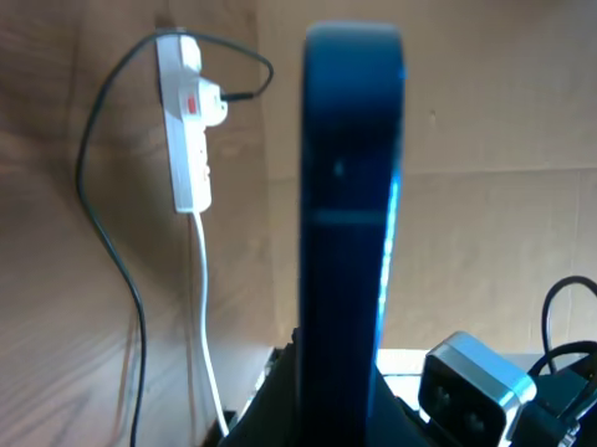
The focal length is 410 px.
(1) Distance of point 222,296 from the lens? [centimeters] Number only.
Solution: 65.0
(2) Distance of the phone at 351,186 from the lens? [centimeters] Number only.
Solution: 4.7
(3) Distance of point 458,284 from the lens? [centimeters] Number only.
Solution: 88.0
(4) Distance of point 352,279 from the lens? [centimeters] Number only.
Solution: 5.1
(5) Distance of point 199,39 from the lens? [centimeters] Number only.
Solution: 58.4
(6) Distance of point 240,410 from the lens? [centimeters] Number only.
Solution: 72.4
